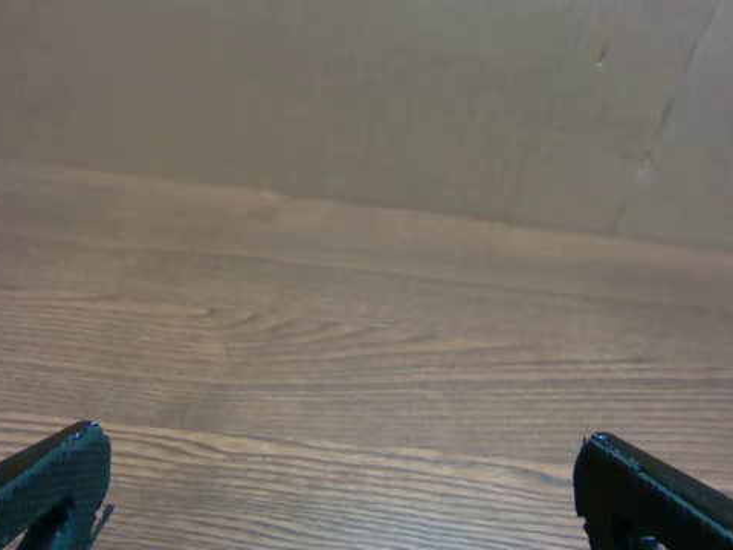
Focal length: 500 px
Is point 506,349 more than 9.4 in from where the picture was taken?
yes
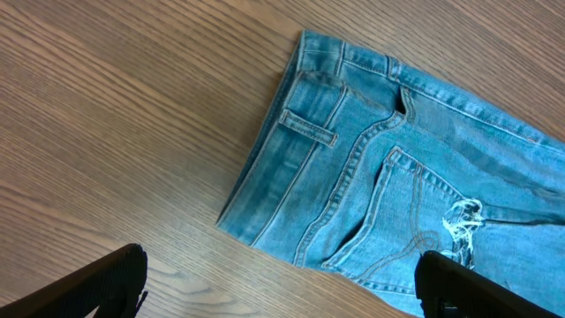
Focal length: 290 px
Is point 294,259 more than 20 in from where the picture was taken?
no
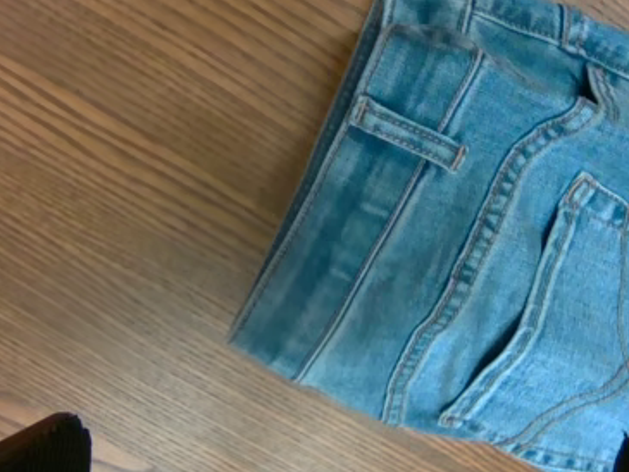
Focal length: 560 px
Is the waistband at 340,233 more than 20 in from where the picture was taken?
no
